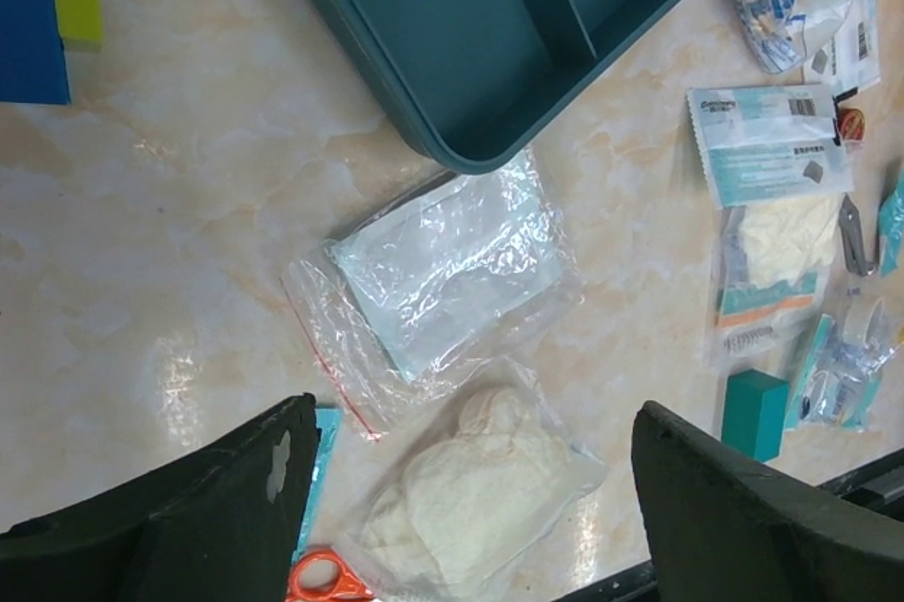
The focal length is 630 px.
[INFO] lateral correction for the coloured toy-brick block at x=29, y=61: Left
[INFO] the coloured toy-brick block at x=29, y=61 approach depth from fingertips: 7 centimetres
